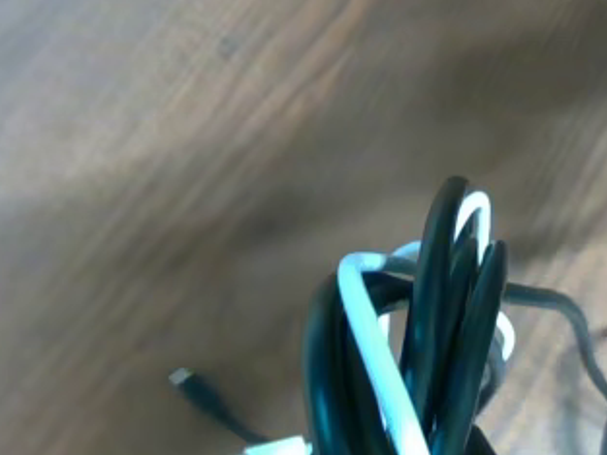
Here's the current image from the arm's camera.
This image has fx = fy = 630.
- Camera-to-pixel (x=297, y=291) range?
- I'd estimate 33.8 cm.
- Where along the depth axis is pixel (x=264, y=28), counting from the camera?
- Close to 40.5 cm.
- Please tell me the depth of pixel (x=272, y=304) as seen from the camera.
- Looks like 33.9 cm.
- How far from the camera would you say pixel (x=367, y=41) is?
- Maybe 38.3 cm.
